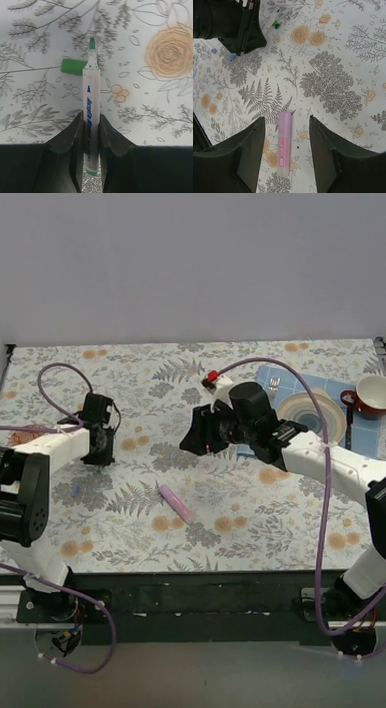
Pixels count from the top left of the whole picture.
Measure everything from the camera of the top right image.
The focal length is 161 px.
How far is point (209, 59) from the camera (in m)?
0.45
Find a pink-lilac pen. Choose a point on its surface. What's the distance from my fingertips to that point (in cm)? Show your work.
Where the fingertips would meet: pixel (287, 120), depth ≈ 14.9 cm
Pink-lilac pen: pixel (284, 143), depth ≈ 29.0 cm
Forward = object depth - fingertip depth = 29.0 - 14.9 = 14.1 cm
Right of the fingertips ≈ -0.6 cm
Down from the fingertips ≈ 6.1 cm
Distance = sqrt(forward^2 + right^2 + down^2) = sqrt(14.1^2 + (-0.6)^2 + 6.1^2) = 15.4 cm
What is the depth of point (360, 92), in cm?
25.7
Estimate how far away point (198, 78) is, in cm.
46.1
